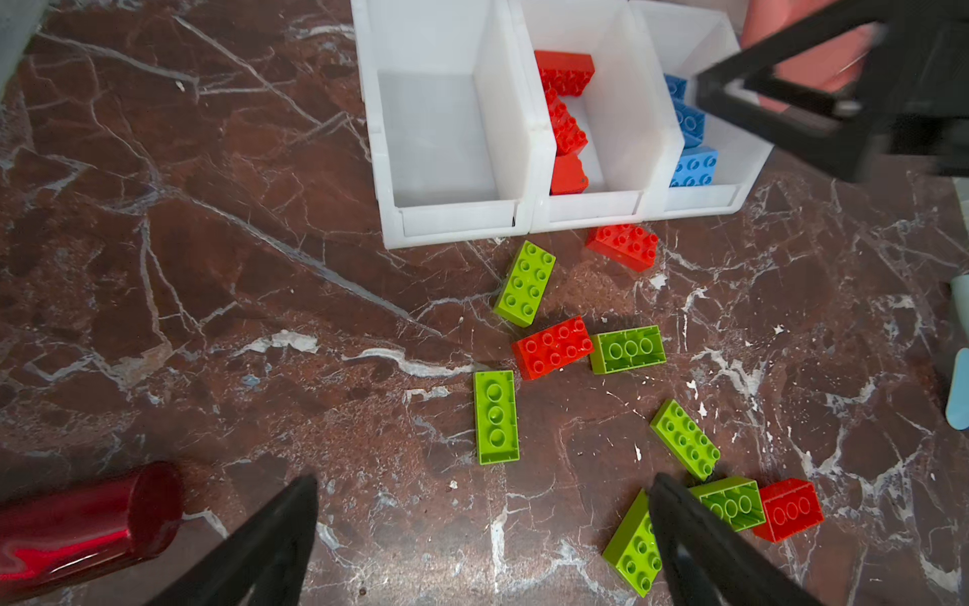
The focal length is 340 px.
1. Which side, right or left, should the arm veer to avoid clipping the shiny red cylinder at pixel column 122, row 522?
Right
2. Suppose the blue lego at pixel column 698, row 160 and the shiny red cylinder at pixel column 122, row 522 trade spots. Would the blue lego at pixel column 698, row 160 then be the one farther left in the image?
Yes
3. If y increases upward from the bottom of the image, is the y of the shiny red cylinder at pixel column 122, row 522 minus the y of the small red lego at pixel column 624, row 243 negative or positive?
Negative
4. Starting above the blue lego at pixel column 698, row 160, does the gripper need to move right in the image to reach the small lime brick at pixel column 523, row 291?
No
